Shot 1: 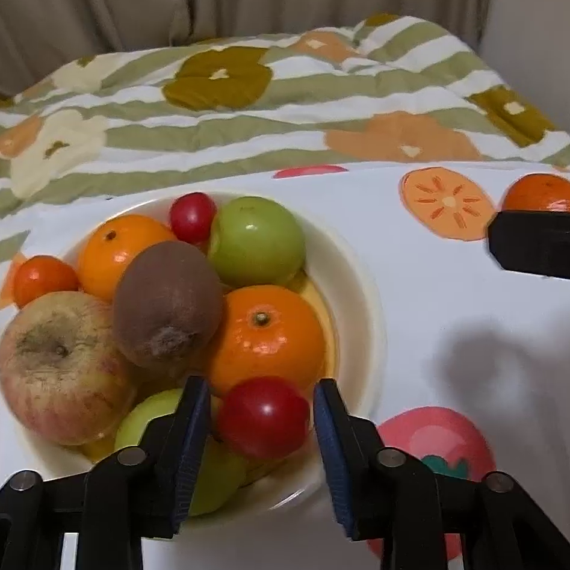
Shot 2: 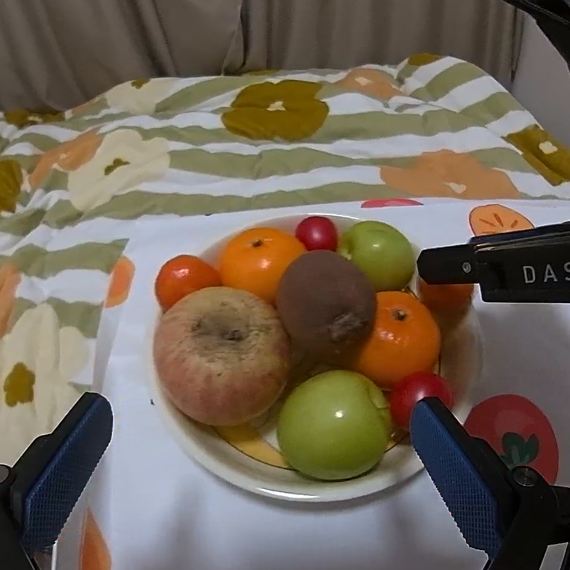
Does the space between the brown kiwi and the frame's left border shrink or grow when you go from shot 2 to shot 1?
Shrink.
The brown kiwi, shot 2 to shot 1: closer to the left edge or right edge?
Left edge.
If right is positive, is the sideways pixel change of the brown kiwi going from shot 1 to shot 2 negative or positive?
Positive.
